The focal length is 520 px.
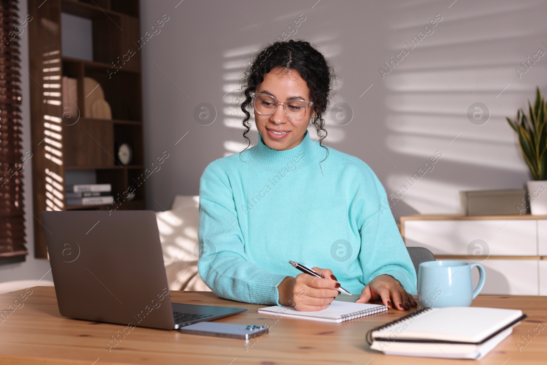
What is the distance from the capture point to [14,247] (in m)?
3.72

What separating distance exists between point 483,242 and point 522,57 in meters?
1.34

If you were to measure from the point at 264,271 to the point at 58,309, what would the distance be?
51cm

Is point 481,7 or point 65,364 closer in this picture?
point 65,364

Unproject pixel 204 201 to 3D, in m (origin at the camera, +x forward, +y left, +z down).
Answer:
(1.61, 0.21, 0.06)

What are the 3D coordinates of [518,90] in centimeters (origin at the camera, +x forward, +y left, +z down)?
(363, -171, -64)

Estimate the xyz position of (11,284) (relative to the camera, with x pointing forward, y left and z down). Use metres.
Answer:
(2.66, 1.33, 0.52)

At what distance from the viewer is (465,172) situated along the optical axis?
147 inches

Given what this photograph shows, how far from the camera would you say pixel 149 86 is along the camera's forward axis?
15.5ft

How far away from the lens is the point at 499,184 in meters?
3.68

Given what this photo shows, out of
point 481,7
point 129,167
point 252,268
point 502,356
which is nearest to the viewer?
point 502,356

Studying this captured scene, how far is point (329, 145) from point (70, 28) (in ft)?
7.64

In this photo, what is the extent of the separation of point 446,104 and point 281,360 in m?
3.34

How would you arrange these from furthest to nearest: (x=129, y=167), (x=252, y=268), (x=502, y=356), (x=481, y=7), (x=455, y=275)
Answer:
(x=129, y=167), (x=481, y=7), (x=252, y=268), (x=455, y=275), (x=502, y=356)

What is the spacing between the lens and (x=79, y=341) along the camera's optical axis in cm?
96

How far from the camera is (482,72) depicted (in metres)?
3.72

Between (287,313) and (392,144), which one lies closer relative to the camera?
(287,313)

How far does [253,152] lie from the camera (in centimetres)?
178

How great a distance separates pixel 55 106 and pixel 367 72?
2.32 metres

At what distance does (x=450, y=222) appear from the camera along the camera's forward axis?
3.41 meters

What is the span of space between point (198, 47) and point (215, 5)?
0.38 metres

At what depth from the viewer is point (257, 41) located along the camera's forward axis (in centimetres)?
432
